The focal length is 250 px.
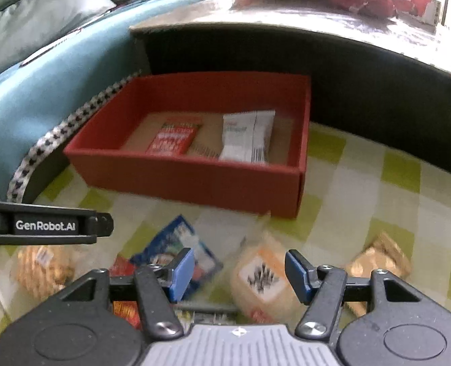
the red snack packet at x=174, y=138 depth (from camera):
13 inches
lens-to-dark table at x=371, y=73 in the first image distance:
9 inches
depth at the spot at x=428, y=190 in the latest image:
9 inches
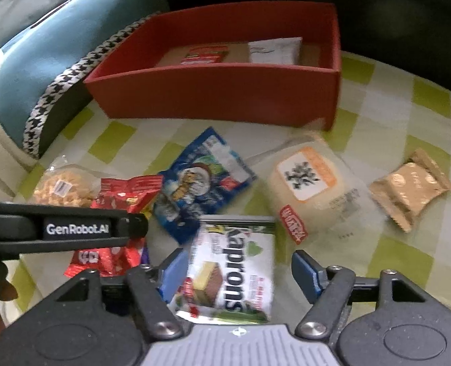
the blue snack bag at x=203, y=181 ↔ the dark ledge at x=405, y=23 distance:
12 inches
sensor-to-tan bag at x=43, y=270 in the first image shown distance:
8 inches
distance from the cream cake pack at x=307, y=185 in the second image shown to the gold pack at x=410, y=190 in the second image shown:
4 inches
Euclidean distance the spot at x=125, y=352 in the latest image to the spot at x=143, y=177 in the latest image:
6 inches
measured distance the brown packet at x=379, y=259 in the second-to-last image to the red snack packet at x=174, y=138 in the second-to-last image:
11 inches
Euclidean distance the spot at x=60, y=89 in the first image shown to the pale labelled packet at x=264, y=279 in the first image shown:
14 inches
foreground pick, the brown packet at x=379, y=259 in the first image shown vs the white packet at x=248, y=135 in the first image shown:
the brown packet
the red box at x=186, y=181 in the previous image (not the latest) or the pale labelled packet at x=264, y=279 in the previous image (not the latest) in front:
the pale labelled packet
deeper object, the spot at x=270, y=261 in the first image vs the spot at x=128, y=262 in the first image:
the spot at x=128, y=262 in the first image
